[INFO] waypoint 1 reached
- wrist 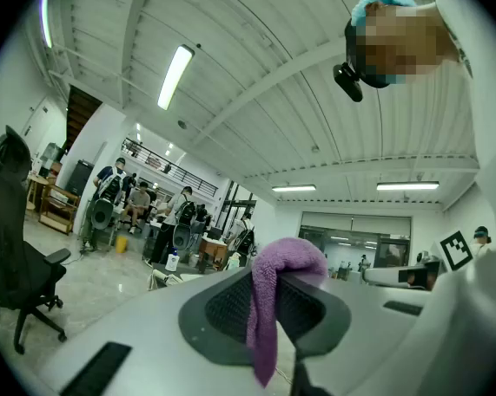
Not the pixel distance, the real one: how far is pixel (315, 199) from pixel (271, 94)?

roughly 3.5 m

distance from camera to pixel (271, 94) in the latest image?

roughly 1.4 m

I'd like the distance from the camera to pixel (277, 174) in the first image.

roughly 3.3 m

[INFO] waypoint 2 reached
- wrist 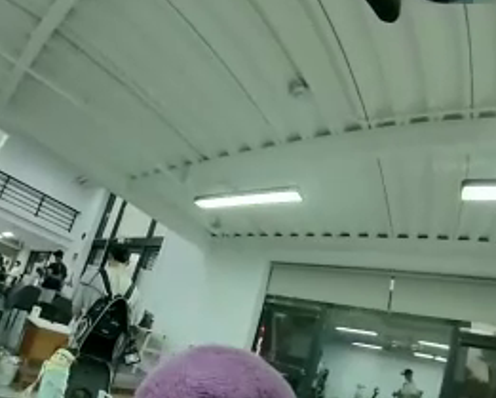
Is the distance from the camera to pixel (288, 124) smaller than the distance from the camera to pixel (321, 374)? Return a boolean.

true

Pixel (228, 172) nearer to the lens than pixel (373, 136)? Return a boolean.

false

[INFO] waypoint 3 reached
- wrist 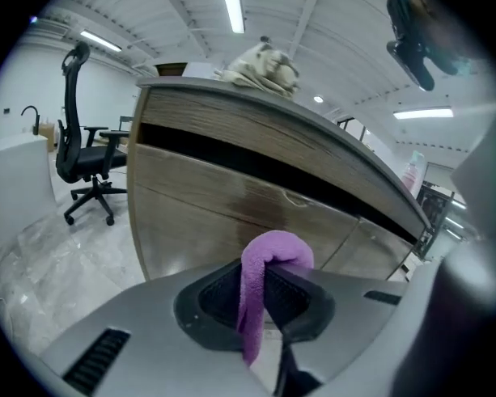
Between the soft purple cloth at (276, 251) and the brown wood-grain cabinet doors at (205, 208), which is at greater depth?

the brown wood-grain cabinet doors

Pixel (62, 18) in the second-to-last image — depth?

roughly 1.5 m

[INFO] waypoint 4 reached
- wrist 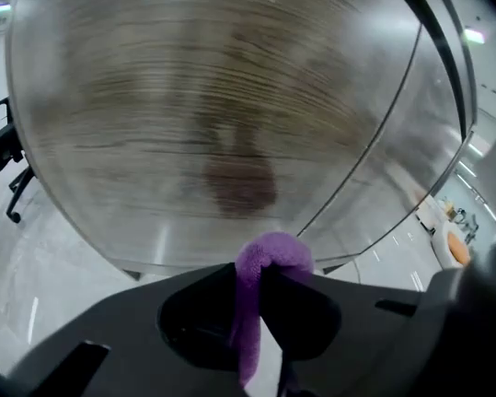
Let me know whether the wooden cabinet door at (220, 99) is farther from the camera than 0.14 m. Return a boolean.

false

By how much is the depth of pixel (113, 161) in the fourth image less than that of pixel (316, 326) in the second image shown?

3.8 m

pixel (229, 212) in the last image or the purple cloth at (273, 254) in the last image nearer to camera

the purple cloth at (273, 254) in the last image

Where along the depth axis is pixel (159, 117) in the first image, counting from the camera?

roughly 2.4 m

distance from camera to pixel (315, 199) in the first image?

roughly 4.0 m

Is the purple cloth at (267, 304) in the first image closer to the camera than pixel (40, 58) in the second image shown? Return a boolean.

true

